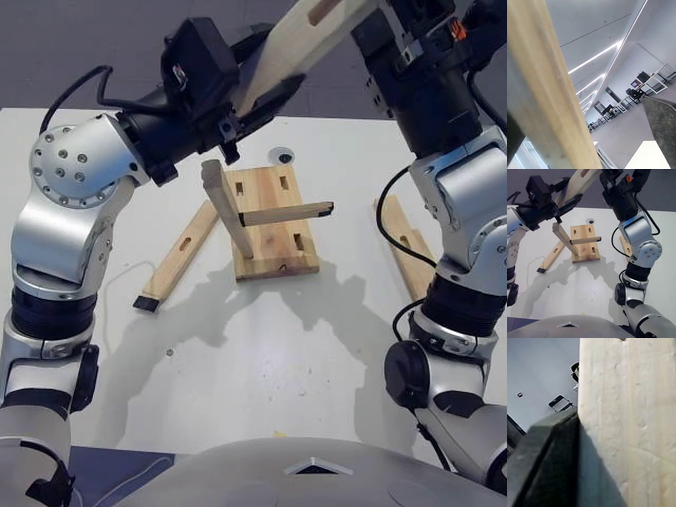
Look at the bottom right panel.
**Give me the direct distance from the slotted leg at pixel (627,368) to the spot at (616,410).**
1.8 cm

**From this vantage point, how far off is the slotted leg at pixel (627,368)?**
8.8 cm

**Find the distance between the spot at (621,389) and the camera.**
8.6 cm

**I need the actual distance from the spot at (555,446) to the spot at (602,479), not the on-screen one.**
1.9 cm

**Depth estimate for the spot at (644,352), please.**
8.8 cm

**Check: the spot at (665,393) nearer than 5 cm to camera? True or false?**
false

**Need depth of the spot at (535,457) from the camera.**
6.5 cm

